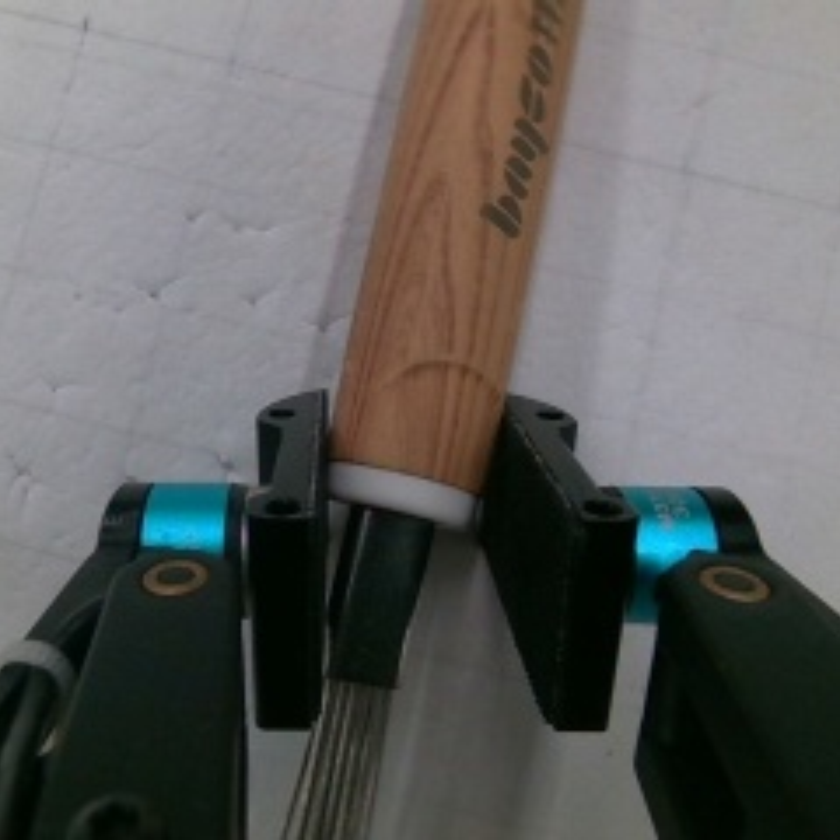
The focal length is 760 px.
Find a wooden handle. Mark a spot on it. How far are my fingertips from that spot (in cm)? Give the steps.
Where the fingertips would meet: pixel (401, 470), depth ≈ 11.4 cm
Wooden handle: pixel (435, 323), depth ≈ 8.1 cm
Forward = object depth - fingertip depth = 8.1 - 11.4 = -3.3 cm
Right of the fingertips ≈ 0.1 cm
Down from the fingertips ≈ -1.8 cm
Distance = sqrt(forward^2 + right^2 + down^2) = sqrt((-3.3)^2 + 0.1^2 + (-1.8)^2) = 3.8 cm
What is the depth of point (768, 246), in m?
0.11
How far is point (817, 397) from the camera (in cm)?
11.2
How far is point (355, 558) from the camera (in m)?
0.08
